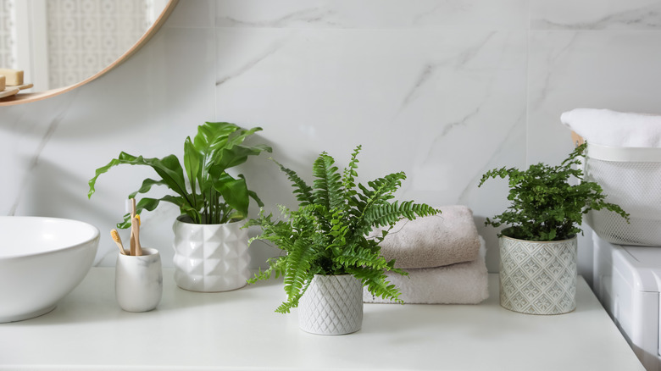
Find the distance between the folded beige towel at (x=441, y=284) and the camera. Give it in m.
~1.72 meters

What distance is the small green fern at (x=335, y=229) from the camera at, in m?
~1.57 meters

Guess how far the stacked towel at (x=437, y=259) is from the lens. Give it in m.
~1.71 meters

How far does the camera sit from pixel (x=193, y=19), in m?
~1.88 meters

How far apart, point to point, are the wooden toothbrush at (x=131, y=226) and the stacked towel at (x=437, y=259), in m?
~0.55 meters

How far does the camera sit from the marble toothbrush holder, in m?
~1.67 meters

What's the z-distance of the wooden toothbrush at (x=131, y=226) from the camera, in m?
~1.77 meters

